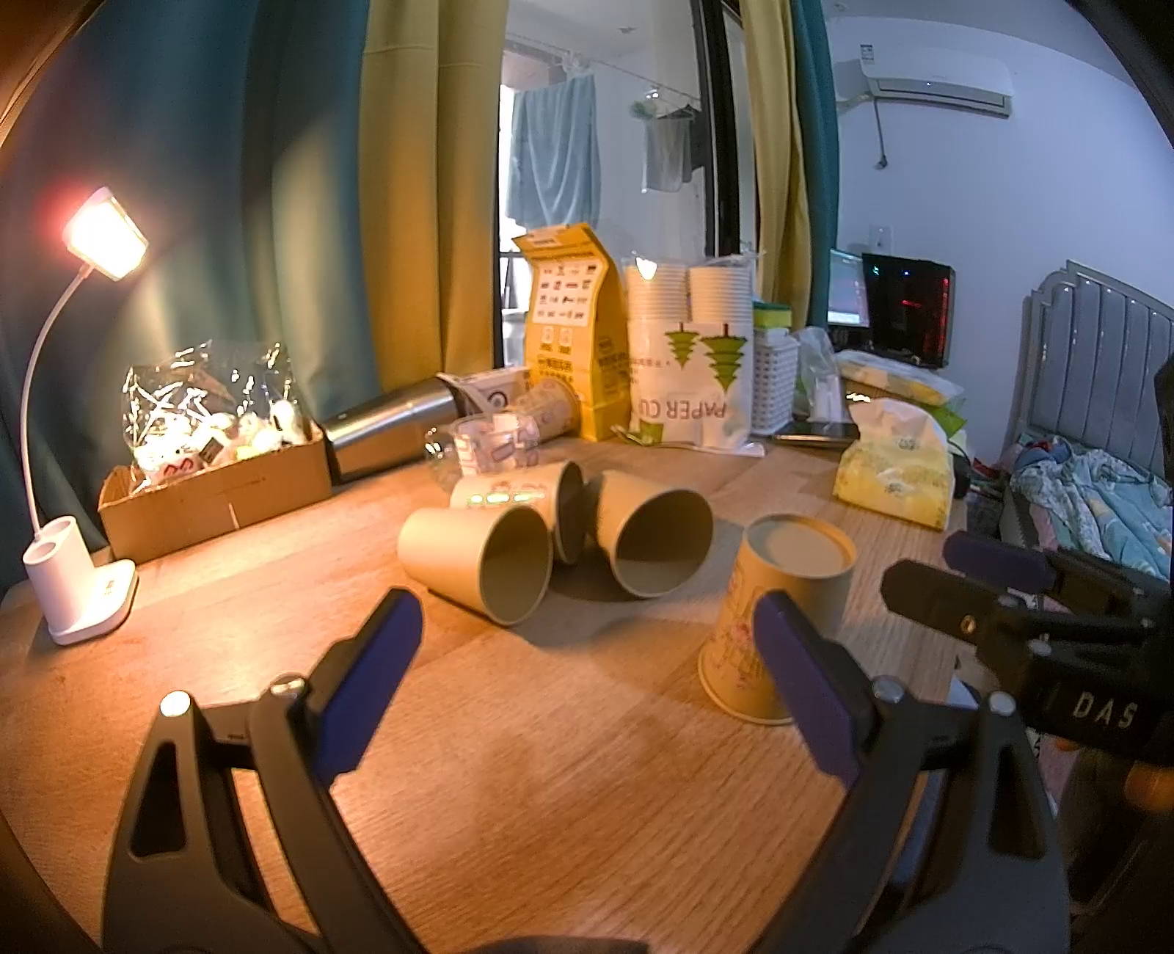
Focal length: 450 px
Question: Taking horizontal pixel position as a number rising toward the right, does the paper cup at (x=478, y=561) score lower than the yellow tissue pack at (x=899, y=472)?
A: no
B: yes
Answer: B: yes

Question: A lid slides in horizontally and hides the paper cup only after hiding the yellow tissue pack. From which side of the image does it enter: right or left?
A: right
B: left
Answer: A: right

